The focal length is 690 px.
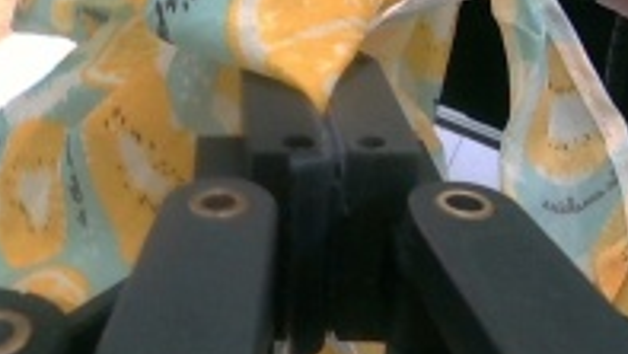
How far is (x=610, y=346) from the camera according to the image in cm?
6.3

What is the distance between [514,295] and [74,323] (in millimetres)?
43

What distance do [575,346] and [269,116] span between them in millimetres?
53

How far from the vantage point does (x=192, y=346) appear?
60 mm

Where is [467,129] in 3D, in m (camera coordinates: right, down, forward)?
(0.140, -0.045, 0.658)

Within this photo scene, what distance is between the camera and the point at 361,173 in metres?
0.09

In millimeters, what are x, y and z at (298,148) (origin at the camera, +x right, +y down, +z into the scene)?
(-2, -4, 94)

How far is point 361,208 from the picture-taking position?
9.2cm

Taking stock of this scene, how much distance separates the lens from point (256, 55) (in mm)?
108

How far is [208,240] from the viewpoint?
7.4 centimetres

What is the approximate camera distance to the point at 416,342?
0.09 metres

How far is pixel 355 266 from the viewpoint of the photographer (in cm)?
9.5

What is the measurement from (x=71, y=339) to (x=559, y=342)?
0.04 metres

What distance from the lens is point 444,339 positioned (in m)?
0.07

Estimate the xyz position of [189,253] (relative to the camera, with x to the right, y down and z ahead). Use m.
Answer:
(-0.013, 0.008, 0.072)
